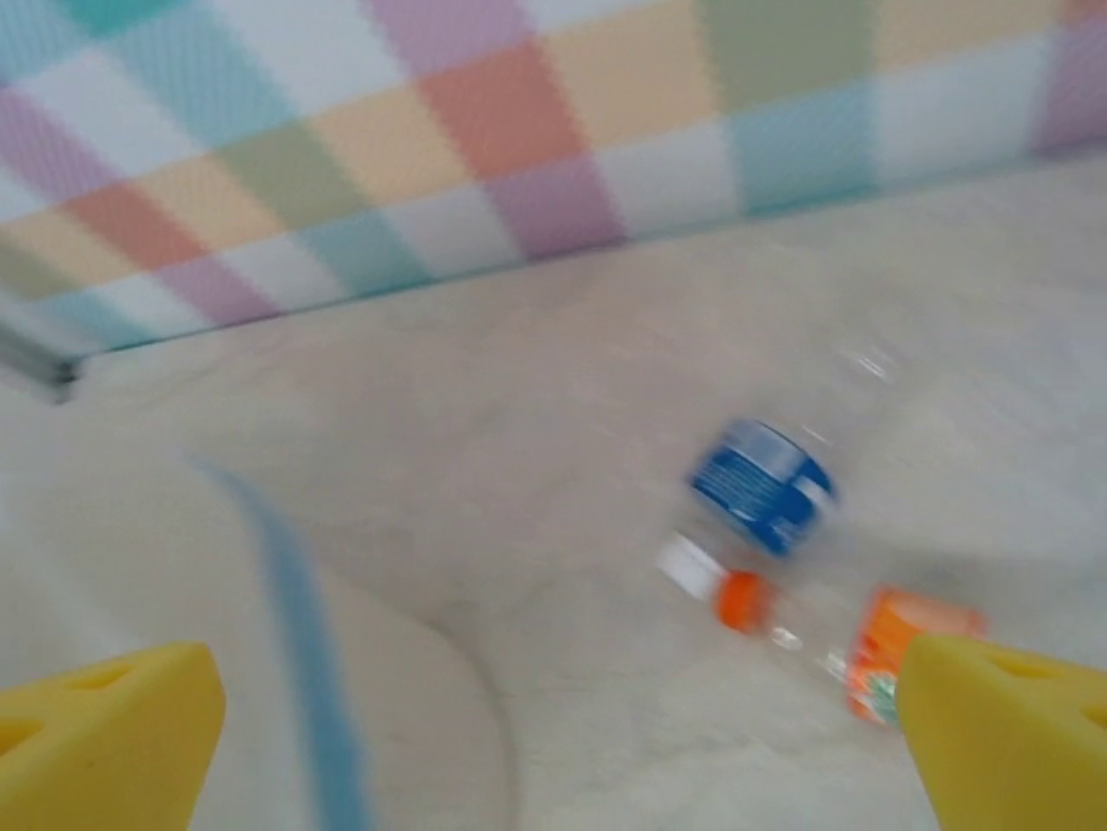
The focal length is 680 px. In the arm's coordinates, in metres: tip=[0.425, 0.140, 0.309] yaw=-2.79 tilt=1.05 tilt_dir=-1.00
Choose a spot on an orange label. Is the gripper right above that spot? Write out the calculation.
Orange label: pixel (902, 615)
Going straight down, the gripper lands at: (773, 786)
Error right in the image ≈ 0.072 m
Error up in the image ≈ 0.064 m
Image right, in the arm's axes = (cos(yaw), sin(yaw)) = (cos(-2.79), sin(-2.79)) = (-0.939, -0.344)
Image up, in the arm's axes = (-sin(yaw), cos(yaw)) = (0.344, -0.939)
Move = error right · image right + error up · image up = 0.072 · (-0.939, -0.344) + 0.064 · (0.344, -0.939) = (-0.046, -0.085) m
Target = tip + move = (0.425, 0.140) + (-0.046, -0.085) = (0.379, 0.055) m
Distance to move = √((-0.046)² + (-0.085)²) = 0.097 m
Lined up (within 0.02 m)? 0.097 ≥ 0.02, so no
